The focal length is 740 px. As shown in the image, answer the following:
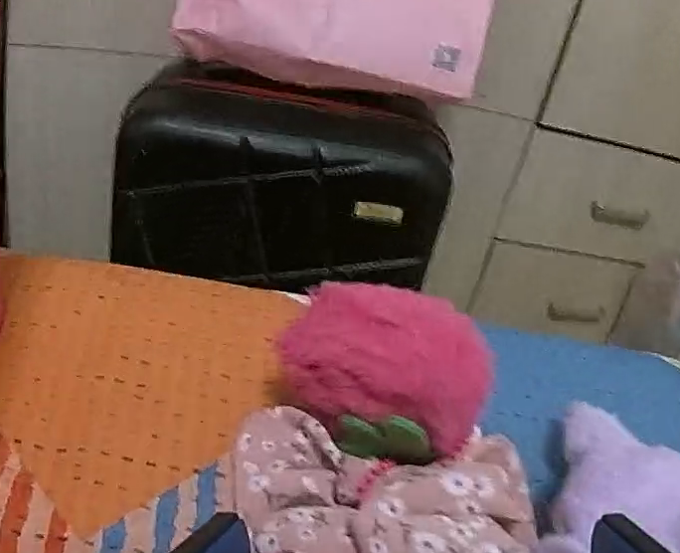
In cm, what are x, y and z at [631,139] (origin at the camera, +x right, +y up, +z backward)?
(40.2, 19.9, -97.2)

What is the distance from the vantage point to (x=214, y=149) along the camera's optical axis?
718 millimetres

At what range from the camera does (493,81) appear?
0.916 metres

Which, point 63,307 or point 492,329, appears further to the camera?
point 492,329

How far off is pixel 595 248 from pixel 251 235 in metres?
0.573

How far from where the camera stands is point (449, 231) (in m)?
1.047

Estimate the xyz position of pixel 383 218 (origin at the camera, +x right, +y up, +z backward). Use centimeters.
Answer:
(4.3, 5.9, -75.4)

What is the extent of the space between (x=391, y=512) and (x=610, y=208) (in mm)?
968

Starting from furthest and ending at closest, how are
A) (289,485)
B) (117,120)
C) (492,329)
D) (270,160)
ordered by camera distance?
1. (117,120)
2. (270,160)
3. (492,329)
4. (289,485)

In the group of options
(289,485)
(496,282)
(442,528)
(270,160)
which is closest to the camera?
(442,528)

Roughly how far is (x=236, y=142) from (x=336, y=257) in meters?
0.159

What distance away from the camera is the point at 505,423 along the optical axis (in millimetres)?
245

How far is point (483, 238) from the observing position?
105.6 centimetres

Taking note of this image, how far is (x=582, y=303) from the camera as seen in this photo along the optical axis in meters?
1.138

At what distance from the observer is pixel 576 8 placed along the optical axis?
86.3cm

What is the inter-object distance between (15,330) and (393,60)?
1.889ft

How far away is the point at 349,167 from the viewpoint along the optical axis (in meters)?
0.731

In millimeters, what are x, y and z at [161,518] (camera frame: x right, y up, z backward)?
(-49, -64, -188)

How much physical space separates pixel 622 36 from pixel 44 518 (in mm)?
916

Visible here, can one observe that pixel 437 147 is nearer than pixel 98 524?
No

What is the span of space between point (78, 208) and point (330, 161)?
17.24 inches

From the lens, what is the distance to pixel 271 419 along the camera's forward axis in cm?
19.9

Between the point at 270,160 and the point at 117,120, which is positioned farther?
the point at 117,120
